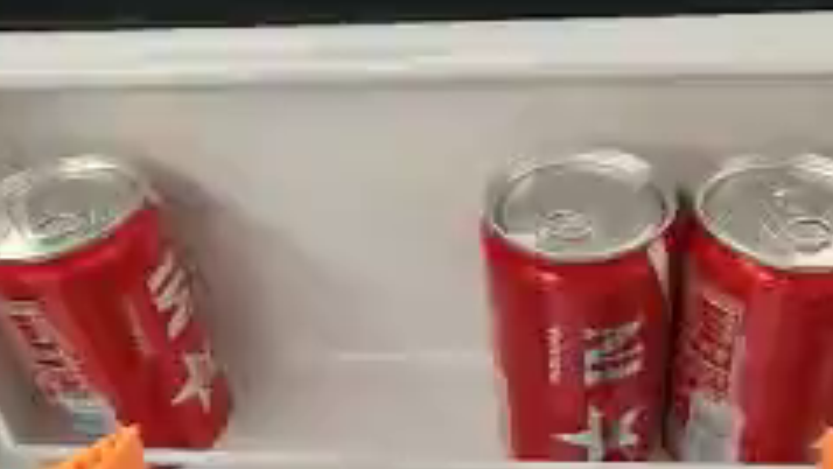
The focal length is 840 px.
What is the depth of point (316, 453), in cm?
30.0
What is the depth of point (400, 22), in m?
0.24
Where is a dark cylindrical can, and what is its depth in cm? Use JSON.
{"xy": [789, 253], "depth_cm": 21.8}
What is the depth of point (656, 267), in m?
0.23
